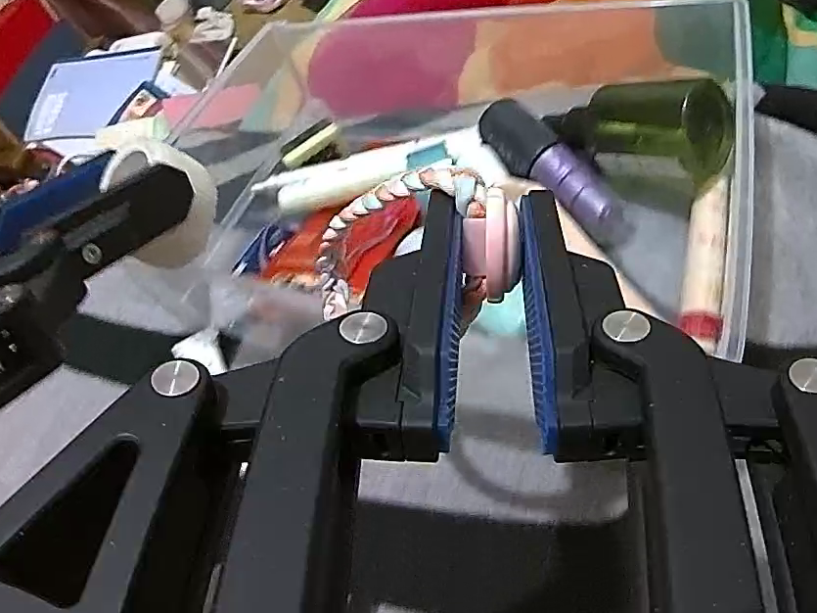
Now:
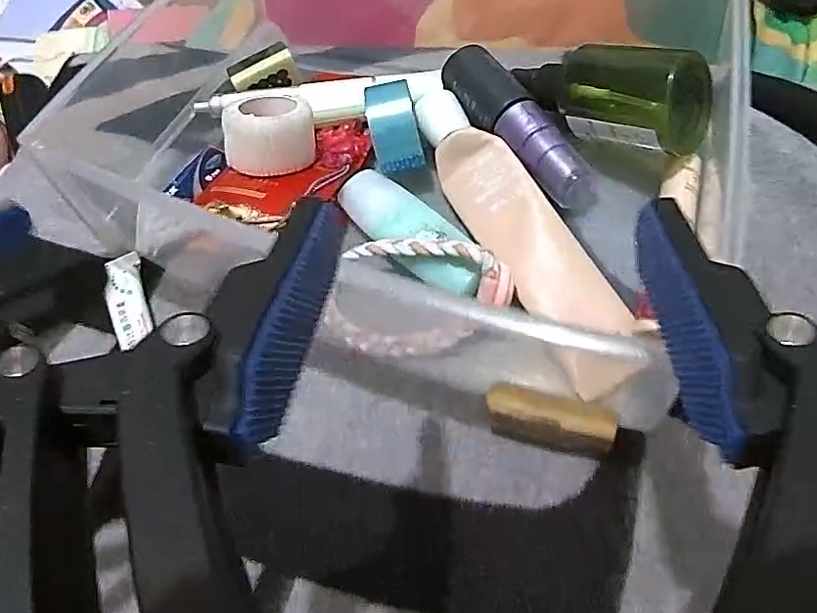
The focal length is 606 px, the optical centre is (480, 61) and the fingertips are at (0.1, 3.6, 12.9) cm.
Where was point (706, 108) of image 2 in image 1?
[727, 128]
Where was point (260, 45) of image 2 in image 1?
[309, 122]
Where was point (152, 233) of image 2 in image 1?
[225, 309]
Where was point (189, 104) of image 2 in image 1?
[248, 186]
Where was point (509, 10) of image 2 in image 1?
[539, 58]
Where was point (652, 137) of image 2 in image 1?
[675, 164]
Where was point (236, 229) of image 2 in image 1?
[301, 298]
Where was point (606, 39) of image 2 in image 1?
[631, 74]
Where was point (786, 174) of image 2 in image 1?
[813, 179]
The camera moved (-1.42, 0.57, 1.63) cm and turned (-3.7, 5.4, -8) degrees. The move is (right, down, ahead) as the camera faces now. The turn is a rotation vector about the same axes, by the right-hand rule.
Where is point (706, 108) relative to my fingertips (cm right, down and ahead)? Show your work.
In image 1: (727, 128)
Lens distortion: large, but it has little effect on this depth
Without the rotation = (727, 128) rotated by (3.7, -5.4, 8) degrees = (653, 116)
Parallax in x = 653 - 706 = -53 px
Pixels from centre = 653 - 480 = 173 px
Depth = (focal length · move right - pixels from centre · move ahead) / parallax = (606 · (-1.42) - 173 · 1.63) / (-53) = (-860.52 - 281.99) / (-53) = -1142.51 / (-53) = 21.6 cm
Right of the camera ≈ 8.4 cm
Down from the camera ≈ 1.7 cm
Offset = (right, down, depth) - fingertips = (8.4, 1.7, 21.6) - (0.1, 3.6, 12.9) = (8.3, -1.9, 8.7) cm
Between the fingers? no
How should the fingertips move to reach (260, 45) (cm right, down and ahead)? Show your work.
In image 1: (309, 122)
Lens distortion: too large to triangulate
Estimated depth ≈ 32.2 cm
Right of the camera ≈ -12.3 cm
Down from the camera ≈ -0.9 cm
Offset = (right, down, depth) - fingertips = (-12.3, -0.9, 32.2) - (0.1, 3.6, 12.9) = (-12.4, -4.5, 19.3) cm
Between the fingers? no
